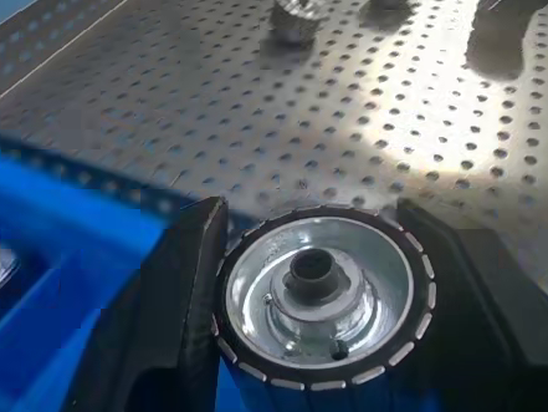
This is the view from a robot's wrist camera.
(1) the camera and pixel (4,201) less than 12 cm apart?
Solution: Nope
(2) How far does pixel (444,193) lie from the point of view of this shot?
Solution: 24.0 cm
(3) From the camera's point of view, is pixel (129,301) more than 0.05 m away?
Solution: Yep
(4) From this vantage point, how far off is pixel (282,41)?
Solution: 34.2 cm
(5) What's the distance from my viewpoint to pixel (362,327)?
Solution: 7.9 cm
